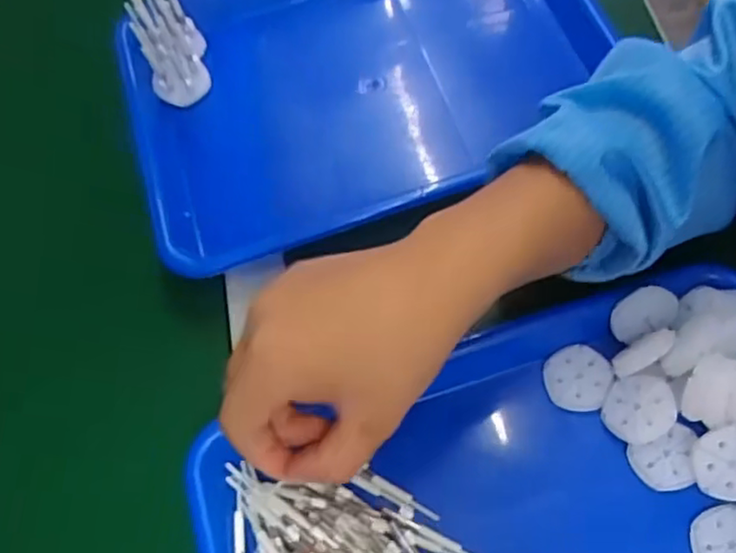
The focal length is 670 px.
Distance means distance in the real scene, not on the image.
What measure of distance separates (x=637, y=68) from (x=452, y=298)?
157 mm

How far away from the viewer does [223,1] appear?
547 millimetres

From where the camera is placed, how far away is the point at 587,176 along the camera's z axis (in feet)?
1.029

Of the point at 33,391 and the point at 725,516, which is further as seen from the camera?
the point at 33,391

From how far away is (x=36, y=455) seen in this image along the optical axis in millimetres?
760

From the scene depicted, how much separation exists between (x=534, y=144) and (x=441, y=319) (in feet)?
0.324

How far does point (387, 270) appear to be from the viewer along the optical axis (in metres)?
0.312

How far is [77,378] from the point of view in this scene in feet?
2.535

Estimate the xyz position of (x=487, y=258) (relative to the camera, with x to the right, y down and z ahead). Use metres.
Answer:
(0.057, -0.008, 0.310)

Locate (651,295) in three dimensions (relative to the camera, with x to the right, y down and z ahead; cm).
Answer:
(15.8, 1.1, 35.9)

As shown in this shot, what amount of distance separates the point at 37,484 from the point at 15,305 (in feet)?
0.662

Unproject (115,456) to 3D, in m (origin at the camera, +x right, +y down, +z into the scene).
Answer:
(-0.292, 0.213, 0.790)

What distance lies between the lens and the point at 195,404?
2.681 feet

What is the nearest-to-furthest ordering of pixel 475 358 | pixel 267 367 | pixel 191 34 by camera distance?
1. pixel 267 367
2. pixel 475 358
3. pixel 191 34

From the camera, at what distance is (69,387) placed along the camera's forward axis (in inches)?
30.39

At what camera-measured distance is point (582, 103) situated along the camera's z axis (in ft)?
1.151

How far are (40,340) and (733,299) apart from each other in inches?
26.98

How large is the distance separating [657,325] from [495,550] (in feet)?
0.531

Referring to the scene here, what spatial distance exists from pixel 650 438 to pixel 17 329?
65.7cm

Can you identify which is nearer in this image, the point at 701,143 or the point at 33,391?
the point at 701,143

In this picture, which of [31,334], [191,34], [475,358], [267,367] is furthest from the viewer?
[31,334]

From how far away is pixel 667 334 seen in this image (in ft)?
1.161

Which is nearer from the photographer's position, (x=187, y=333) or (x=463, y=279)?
(x=463, y=279)
